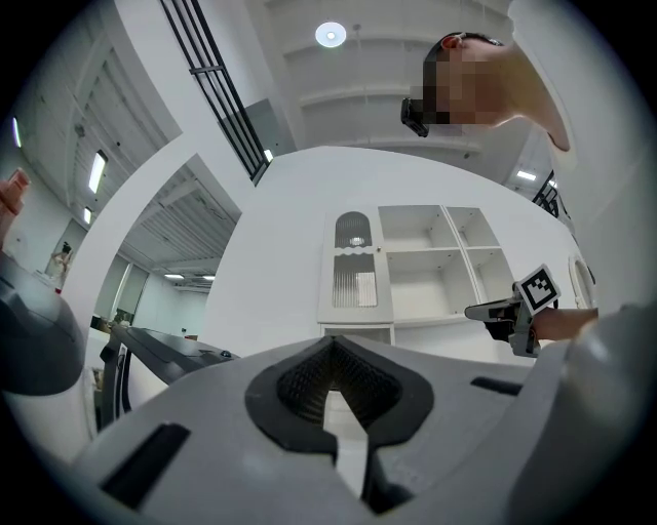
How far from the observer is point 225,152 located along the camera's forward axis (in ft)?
3.98

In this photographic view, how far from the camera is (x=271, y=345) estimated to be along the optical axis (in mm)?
813

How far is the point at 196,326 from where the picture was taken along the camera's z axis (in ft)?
12.59

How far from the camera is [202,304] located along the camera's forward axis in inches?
165.50

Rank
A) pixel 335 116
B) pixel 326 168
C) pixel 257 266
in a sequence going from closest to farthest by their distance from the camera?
pixel 257 266 < pixel 326 168 < pixel 335 116

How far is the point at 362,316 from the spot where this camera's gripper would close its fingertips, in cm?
50.4

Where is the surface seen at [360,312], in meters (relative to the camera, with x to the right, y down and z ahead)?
(0.120, 0.202, 0.582)

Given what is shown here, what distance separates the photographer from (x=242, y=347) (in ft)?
2.73

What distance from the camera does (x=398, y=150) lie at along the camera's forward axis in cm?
405.5

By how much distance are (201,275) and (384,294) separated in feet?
16.38

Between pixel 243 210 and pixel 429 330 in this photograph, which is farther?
pixel 243 210

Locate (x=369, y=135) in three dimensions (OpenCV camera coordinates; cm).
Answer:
(114.6, -368.7, 377.5)

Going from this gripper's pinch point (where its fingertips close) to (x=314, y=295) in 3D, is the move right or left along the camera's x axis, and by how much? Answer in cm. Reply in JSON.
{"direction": "left", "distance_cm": 10.1}

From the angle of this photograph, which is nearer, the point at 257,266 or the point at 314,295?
the point at 314,295

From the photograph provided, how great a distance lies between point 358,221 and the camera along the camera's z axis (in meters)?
0.81

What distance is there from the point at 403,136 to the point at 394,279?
509.5 centimetres

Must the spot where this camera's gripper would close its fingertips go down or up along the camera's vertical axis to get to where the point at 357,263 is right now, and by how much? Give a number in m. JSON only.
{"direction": "up", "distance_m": 0.043}

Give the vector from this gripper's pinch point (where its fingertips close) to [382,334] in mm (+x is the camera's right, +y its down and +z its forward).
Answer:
(240, 300, 566)

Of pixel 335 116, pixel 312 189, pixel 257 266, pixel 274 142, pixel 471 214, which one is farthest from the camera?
pixel 274 142

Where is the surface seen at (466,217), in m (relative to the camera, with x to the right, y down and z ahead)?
(0.906, -0.285, 0.817)

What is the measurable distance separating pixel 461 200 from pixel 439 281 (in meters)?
0.89

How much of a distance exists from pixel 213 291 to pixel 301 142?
4.04 meters

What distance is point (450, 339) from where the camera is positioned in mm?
649

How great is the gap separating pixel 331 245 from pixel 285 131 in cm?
365.8

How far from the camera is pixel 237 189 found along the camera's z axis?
147.1 centimetres

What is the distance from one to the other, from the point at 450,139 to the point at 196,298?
32.660ft

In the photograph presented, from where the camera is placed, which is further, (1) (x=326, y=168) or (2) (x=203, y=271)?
(2) (x=203, y=271)
